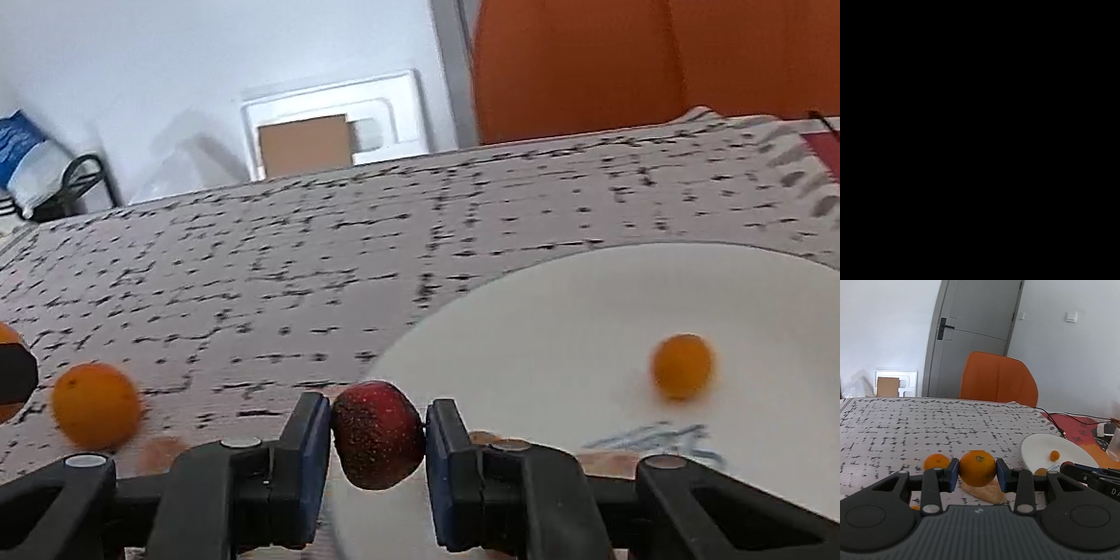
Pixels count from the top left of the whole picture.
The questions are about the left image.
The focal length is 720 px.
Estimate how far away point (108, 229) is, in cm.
56.9
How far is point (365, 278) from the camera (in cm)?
38.5
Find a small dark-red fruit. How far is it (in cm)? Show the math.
Position in the image: (378, 435)
Edges: (366, 382), (391, 486)
Size in the image = sqrt((391 - 366)**2 + (486 - 382)**2) = 107 px
Physical size ~ 1.9 cm
Depth = focal length * physical size / size in the image = 720 * 1.9 / 107 = 12.8 cm
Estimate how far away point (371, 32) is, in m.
1.70
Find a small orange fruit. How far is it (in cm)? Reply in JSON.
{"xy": [682, 365], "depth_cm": 23.7}
